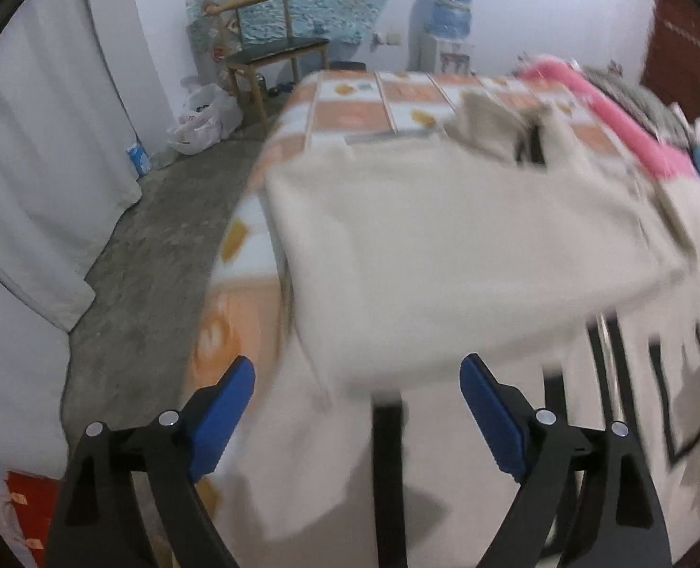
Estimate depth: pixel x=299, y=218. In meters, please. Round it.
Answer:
About 0.21 m.
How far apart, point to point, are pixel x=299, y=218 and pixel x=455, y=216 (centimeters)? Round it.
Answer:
About 12 cm.
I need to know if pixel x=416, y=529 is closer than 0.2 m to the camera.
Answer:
Yep.
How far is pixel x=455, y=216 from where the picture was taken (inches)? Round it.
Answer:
About 8 in.
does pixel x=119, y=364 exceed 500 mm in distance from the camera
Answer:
Yep.
